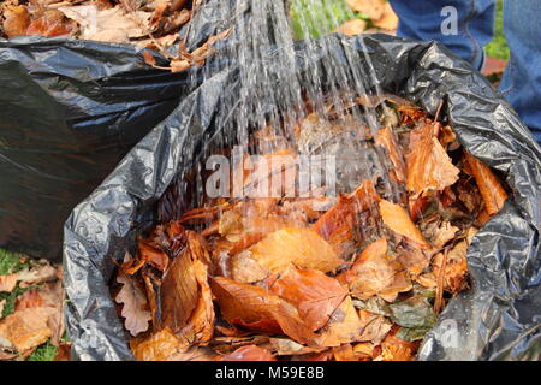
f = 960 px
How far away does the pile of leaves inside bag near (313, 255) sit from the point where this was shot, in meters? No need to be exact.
0.82m
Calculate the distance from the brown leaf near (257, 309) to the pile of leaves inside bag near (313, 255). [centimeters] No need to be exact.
7cm
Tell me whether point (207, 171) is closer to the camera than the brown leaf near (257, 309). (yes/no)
no
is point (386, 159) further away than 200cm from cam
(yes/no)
no
